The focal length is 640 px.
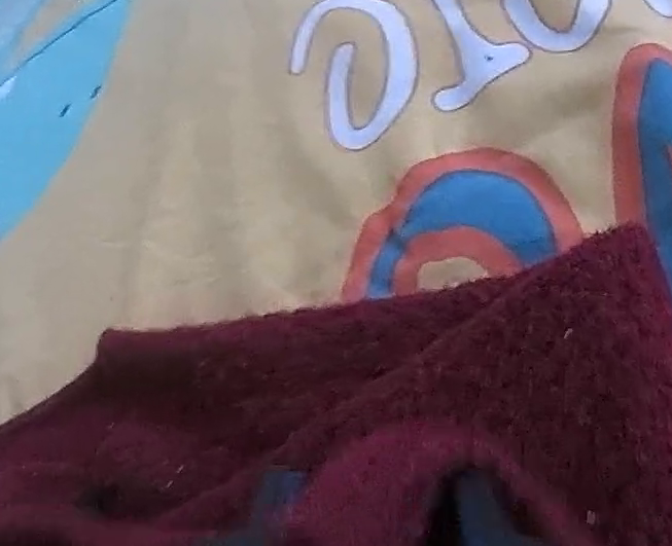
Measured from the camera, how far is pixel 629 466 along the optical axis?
0.112m

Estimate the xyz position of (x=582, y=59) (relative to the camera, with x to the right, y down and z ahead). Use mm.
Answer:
(84, -76, 201)

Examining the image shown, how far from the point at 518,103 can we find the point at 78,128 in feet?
0.977

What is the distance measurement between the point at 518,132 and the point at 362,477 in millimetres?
135

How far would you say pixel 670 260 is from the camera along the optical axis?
153 mm

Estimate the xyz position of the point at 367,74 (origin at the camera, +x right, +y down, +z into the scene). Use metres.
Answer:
(0.012, -0.083, 0.257)

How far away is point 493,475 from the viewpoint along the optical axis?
0.116 meters

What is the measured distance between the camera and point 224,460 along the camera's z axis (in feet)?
0.598

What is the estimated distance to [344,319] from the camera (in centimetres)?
17.9

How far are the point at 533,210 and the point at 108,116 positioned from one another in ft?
0.939

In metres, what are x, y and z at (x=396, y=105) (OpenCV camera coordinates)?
(0.023, -0.065, 0.239)

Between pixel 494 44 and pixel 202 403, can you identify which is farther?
pixel 494 44

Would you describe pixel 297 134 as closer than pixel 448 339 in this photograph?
No

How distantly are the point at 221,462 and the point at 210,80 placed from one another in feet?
0.701

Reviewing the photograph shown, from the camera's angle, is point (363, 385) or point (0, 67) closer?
point (363, 385)

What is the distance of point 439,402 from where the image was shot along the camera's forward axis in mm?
143

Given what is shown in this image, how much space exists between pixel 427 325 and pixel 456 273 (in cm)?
3.0

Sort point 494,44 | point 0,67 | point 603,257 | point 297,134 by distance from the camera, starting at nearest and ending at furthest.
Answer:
point 603,257, point 494,44, point 297,134, point 0,67

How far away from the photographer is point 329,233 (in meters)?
0.222

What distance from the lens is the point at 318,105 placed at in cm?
26.3

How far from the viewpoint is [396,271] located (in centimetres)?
19.9

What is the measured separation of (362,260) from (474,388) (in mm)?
78

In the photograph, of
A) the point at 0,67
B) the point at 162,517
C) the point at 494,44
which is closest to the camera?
the point at 162,517
